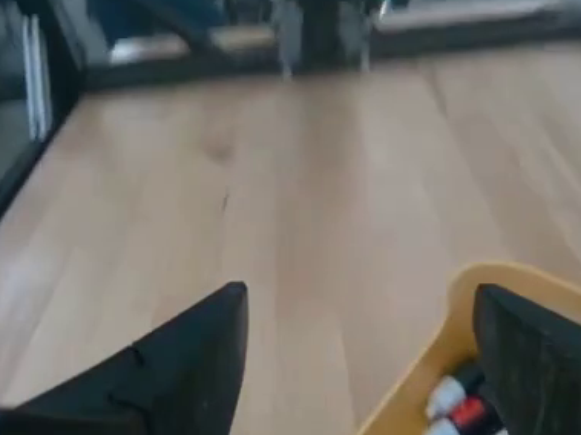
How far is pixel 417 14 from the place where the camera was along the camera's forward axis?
76.2cm

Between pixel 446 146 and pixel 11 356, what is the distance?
16.92 inches

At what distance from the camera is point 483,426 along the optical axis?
26.8 cm

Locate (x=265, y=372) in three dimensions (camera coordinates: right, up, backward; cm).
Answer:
(-1.6, -10.5, -33.3)

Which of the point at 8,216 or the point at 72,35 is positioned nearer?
the point at 8,216

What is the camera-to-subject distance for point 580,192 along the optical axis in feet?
1.404

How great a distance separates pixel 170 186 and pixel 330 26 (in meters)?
0.314

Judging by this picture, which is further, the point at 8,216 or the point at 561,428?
the point at 8,216

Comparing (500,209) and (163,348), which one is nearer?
(163,348)

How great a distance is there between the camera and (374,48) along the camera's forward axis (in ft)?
2.274

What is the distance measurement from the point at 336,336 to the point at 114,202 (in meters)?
0.282

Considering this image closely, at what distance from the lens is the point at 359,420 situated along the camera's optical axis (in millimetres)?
298

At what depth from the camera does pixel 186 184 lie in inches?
20.50

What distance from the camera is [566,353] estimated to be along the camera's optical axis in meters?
0.072

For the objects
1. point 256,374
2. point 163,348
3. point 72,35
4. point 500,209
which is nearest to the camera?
point 163,348

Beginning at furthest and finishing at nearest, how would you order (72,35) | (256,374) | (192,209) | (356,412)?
(72,35), (192,209), (256,374), (356,412)

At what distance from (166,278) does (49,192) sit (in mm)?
212

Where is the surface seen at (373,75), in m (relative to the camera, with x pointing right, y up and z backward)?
(0.112, 0.190, -0.664)

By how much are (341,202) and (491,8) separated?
0.498 m

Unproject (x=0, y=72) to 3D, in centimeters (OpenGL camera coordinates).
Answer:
(-44.0, 22.0, -78.3)

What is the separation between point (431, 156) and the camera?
19.65 inches

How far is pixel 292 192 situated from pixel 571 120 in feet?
1.025

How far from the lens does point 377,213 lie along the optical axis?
17.49 inches
